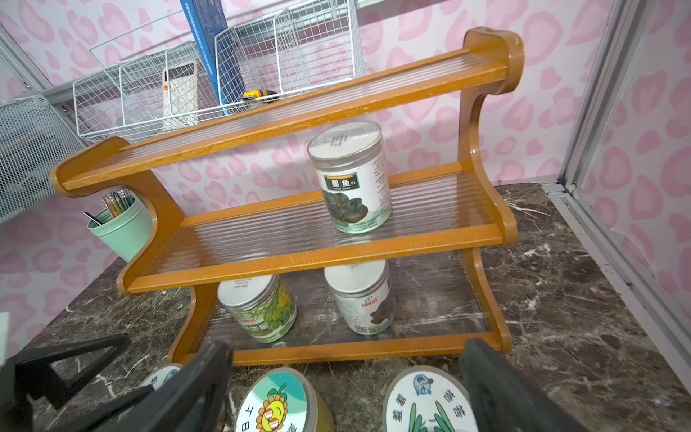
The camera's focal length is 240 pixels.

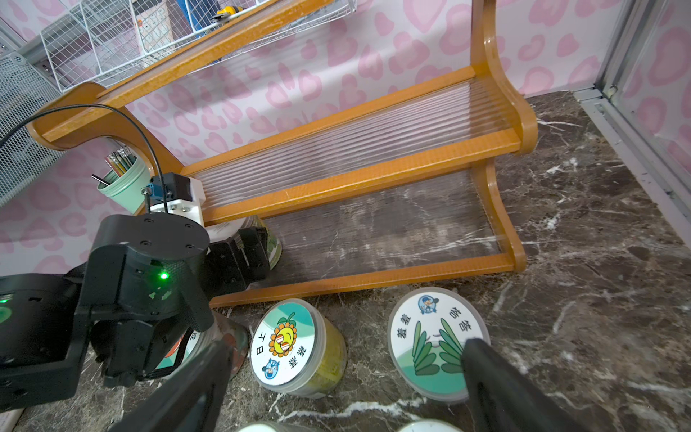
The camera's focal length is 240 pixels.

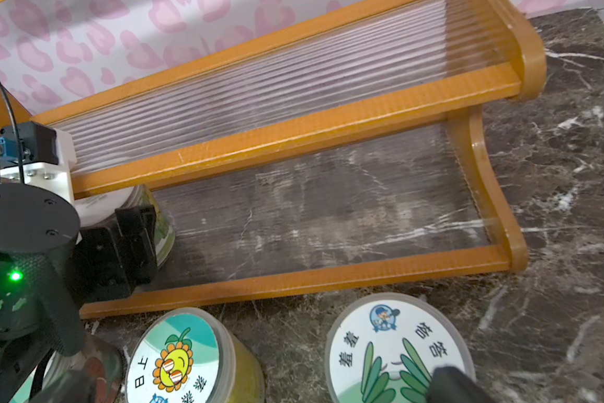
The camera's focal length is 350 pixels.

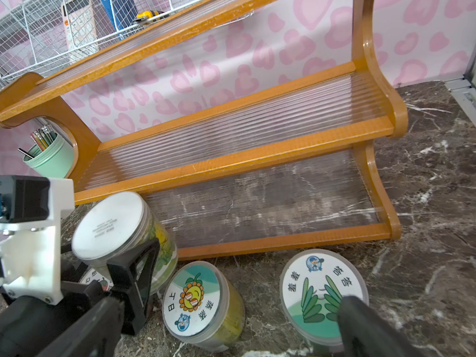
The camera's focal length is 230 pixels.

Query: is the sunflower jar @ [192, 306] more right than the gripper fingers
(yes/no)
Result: no
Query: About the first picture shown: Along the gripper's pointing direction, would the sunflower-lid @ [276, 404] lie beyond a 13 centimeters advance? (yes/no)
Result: no
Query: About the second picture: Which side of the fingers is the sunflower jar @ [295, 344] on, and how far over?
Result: Looks like 5.1 centimeters to the left.
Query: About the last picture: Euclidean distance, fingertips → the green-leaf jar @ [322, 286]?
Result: 17.9 centimeters from the fingertips.
